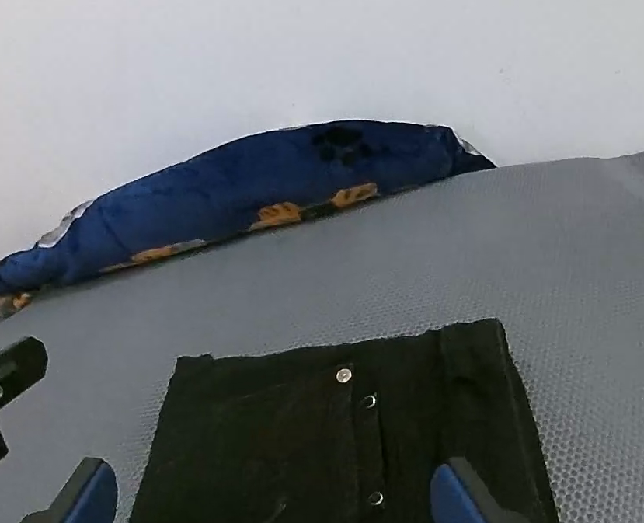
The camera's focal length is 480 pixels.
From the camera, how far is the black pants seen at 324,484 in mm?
239 millimeters
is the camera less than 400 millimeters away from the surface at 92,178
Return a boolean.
false
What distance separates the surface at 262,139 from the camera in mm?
608 millimeters
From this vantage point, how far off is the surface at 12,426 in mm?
402 millimeters
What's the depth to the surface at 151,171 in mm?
682 millimeters
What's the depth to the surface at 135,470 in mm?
314 millimeters
